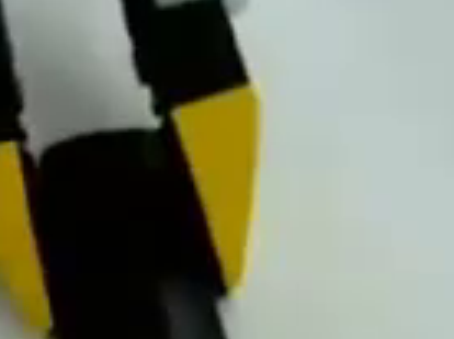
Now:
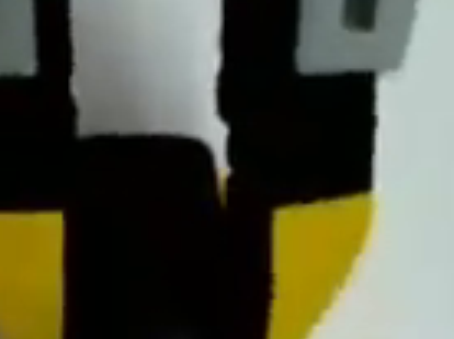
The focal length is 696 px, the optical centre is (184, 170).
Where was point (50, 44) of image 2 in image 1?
out of view
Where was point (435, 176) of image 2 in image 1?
[370, 121]
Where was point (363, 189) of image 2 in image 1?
[240, 82]
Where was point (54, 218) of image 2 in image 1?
[9, 150]
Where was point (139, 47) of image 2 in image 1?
[99, 82]
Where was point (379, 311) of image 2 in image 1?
[338, 229]
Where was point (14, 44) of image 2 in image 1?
out of view
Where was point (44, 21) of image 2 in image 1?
out of view
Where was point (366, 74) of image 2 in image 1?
out of view
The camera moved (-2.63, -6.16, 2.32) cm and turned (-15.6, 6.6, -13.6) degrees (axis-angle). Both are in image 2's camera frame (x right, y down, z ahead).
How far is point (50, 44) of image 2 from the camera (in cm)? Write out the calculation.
In image 1: out of view, so can't triangulate
Estimated depth: about 10.4 cm
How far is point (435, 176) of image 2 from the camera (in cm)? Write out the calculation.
In image 1: (370, 121)
Lens distortion: too large to triangulate
Estimated depth: about 18.1 cm
